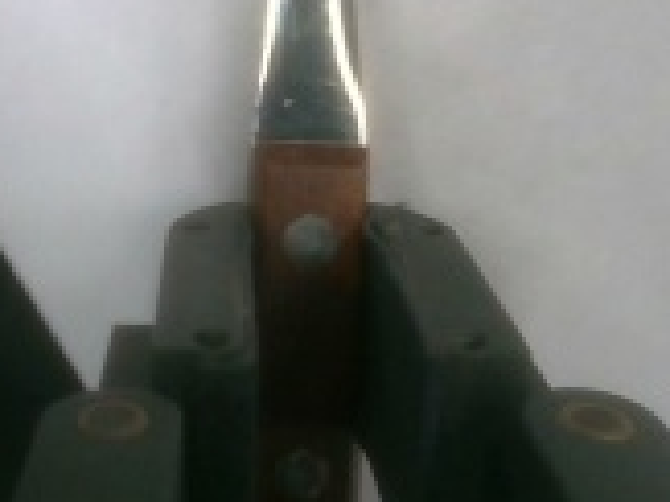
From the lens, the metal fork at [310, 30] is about 9.2 centimetres away.
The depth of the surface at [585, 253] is 12.1 centimetres.
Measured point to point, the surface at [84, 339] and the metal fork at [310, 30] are 5.0 centimetres apart.
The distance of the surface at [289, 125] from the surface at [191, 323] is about 2.6 centimetres.
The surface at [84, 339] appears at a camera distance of 11.3 centimetres.
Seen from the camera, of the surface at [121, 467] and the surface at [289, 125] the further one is the surface at [289, 125].
